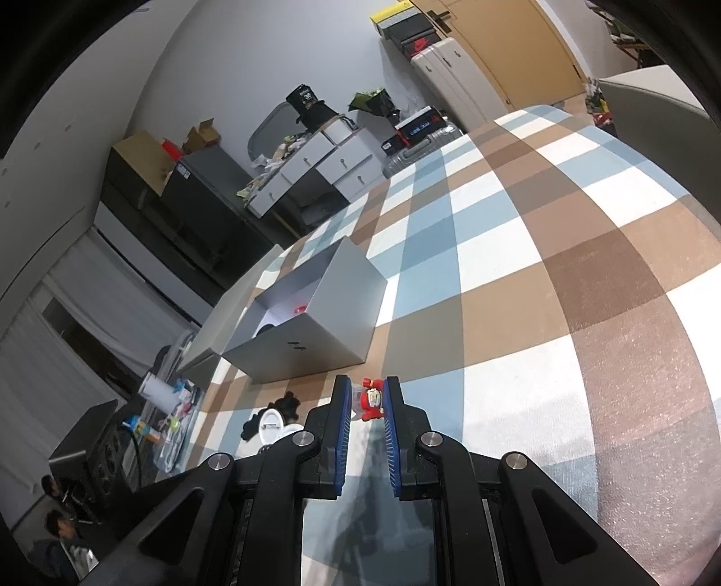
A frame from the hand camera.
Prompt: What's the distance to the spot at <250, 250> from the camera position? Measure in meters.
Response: 2.07 metres.

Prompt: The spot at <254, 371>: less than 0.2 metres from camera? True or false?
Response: False.

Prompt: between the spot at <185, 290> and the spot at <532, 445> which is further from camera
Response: The spot at <185, 290>.

